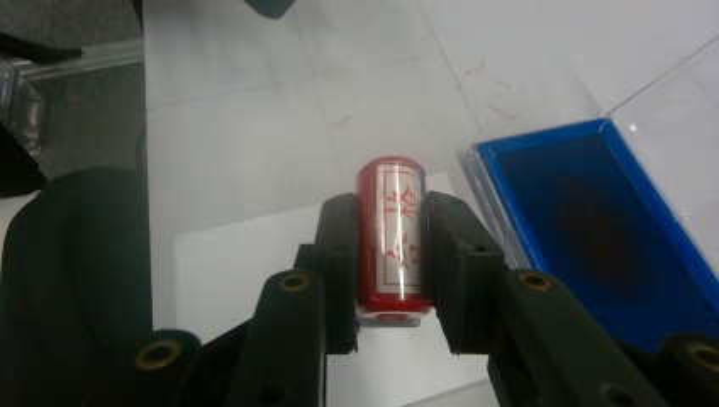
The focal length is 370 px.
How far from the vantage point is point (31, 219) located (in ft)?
0.903

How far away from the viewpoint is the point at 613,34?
10.50 inches

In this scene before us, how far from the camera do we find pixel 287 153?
21.8cm

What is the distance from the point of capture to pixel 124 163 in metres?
1.002

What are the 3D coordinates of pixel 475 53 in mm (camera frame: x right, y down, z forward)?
(81, -104, 255)

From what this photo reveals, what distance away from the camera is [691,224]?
0.205 meters

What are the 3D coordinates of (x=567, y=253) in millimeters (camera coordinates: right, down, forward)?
(102, 25, 180)

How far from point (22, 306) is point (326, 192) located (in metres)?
0.224

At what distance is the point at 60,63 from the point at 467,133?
139.6 centimetres

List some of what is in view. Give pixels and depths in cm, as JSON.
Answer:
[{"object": "loose white sheet", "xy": [229, 273], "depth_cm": 18.4}, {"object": "small red stamp", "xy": [390, 243], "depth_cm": 8.8}]

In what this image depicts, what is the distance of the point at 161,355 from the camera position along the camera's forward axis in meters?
0.057

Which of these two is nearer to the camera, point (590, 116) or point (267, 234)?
point (267, 234)

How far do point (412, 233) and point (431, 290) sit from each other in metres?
0.014

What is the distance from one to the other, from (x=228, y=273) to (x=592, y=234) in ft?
0.606

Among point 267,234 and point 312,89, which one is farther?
point 312,89

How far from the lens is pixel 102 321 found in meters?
0.257

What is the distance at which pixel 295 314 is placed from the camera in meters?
0.060

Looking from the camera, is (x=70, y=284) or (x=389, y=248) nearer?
(x=389, y=248)
